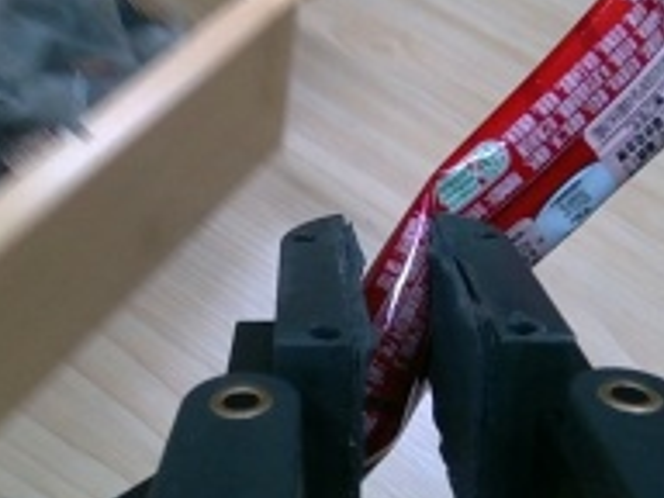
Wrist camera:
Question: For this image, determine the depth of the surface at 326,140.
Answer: Around 29.3 cm

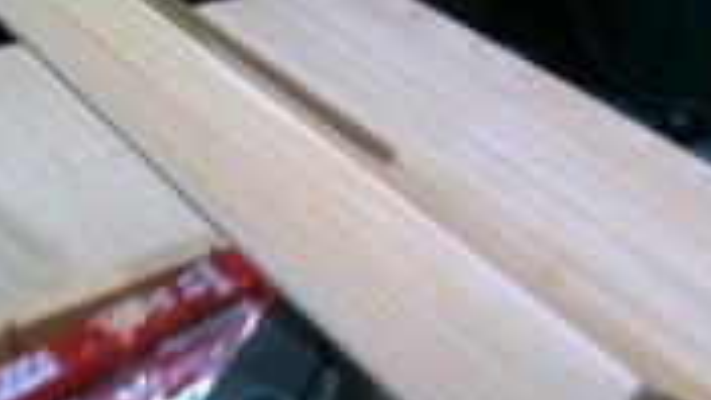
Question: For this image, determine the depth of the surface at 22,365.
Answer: Around 28.5 cm

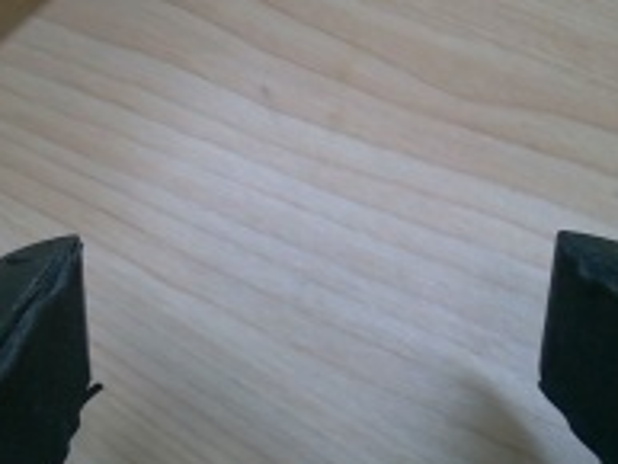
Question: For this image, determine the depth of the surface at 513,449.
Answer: Around 11.2 cm

